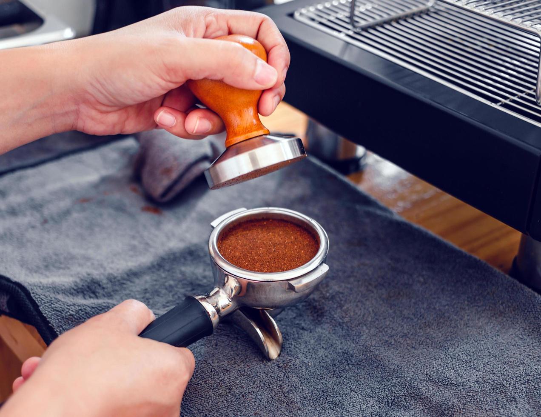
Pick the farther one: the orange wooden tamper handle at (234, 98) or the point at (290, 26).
The point at (290, 26)
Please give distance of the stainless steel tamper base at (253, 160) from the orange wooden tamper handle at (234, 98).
~4.8 cm
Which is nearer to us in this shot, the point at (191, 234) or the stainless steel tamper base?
The stainless steel tamper base
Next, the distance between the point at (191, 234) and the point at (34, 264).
~11.7 cm
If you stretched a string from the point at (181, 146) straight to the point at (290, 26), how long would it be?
~13.1 cm
